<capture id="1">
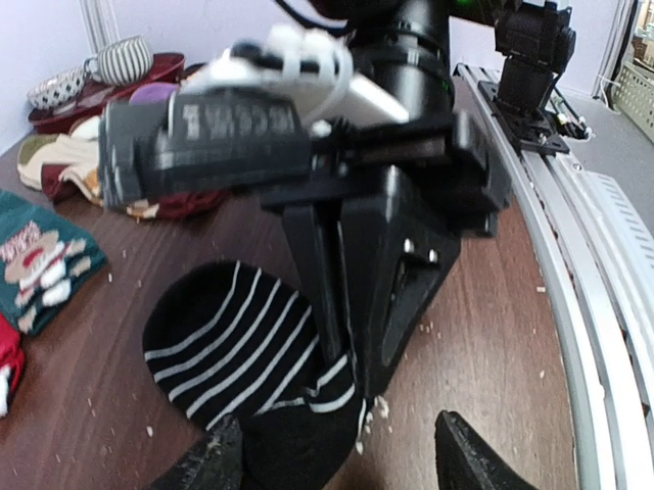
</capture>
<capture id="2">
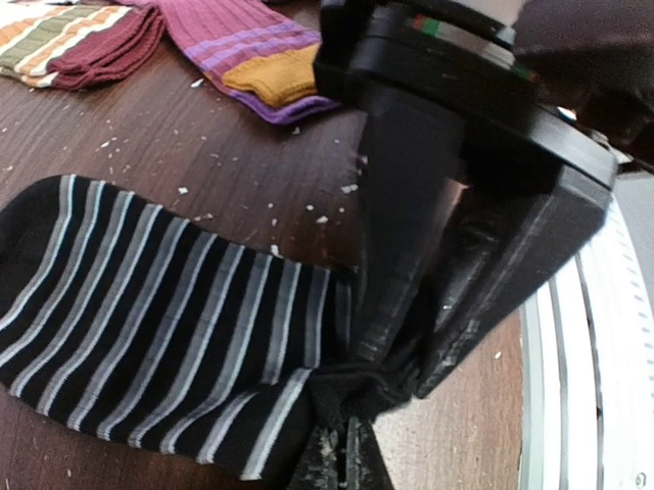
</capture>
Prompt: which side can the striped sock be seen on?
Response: Left.

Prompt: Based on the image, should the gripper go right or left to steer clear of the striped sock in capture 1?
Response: Right.

